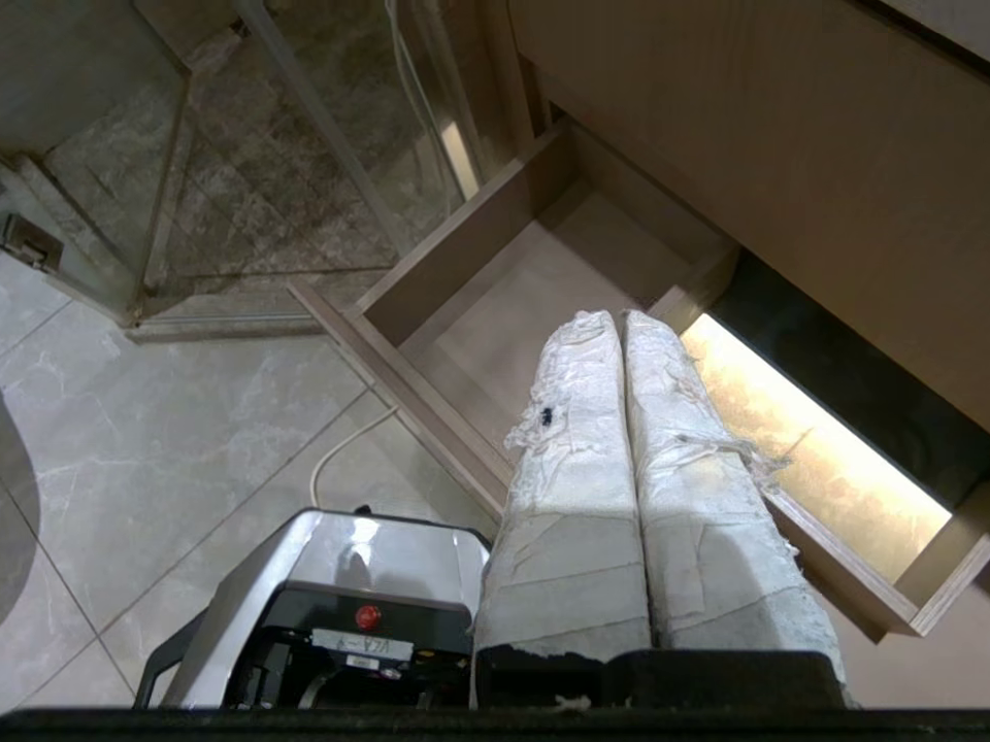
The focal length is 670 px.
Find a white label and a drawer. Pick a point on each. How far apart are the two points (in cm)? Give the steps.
White label: pixel (335, 640), depth: about 82.9 cm
Drawer: pixel (573, 238), depth: about 94.5 cm
Difference in the image plane: about 60.1 cm
Depth difference = 94.5 - 82.9 = 11.6 cm
Distance = sqrt(difference in the image plane^2 + depth difference^2) = sqrt(60.1^2 + 11.6^2) = 61.2 cm
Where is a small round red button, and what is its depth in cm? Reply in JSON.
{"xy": [367, 614], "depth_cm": 82.2}
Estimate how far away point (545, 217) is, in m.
0.960
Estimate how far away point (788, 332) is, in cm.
91.1
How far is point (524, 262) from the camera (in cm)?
95.0
